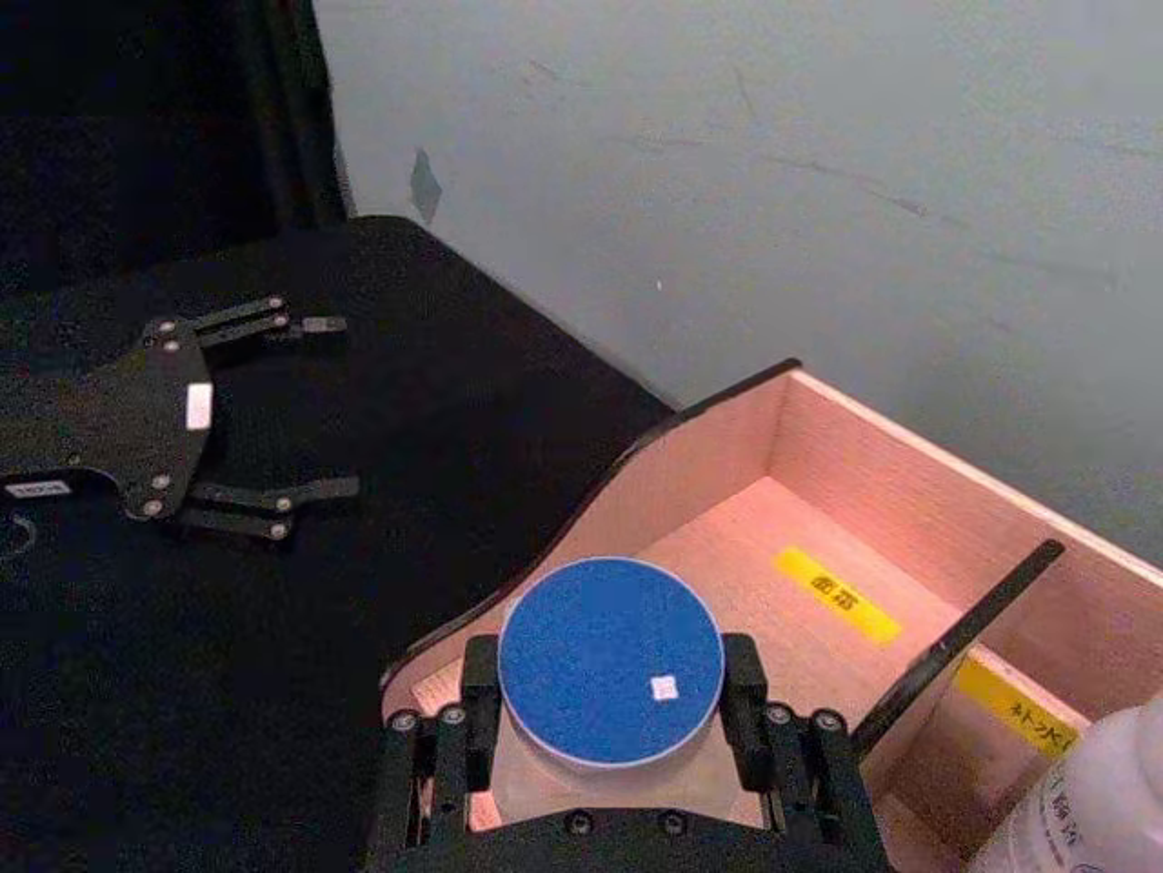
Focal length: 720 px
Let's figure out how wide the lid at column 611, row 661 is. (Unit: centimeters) ~4.5 cm.
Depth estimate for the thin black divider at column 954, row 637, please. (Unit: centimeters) ~18.8 cm.
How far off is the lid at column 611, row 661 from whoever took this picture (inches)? ~5.6 in.
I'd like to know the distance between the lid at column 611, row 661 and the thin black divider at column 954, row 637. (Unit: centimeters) ~10.4 cm.
